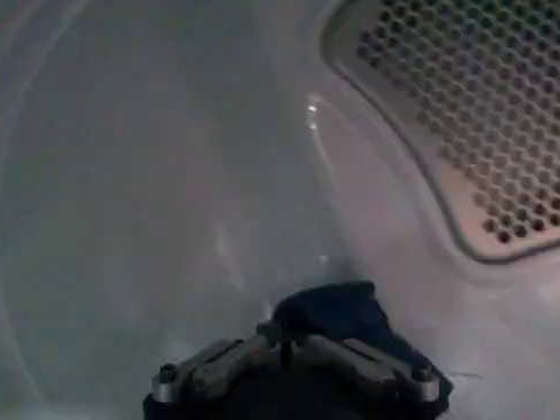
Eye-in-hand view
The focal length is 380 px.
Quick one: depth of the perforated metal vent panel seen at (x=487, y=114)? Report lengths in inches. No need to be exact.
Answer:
Its depth is about 8 in.
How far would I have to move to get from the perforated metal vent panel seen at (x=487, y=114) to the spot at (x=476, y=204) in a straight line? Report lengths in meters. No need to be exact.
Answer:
That's roughly 0.05 m.
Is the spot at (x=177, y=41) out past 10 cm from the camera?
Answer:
Yes
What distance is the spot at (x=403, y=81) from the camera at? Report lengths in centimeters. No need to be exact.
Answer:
Its depth is about 22 cm.
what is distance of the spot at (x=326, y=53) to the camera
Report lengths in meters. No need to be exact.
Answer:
The spot at (x=326, y=53) sits about 0.22 m away.
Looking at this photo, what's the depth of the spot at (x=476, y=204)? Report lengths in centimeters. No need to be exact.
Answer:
It's 21 cm away.
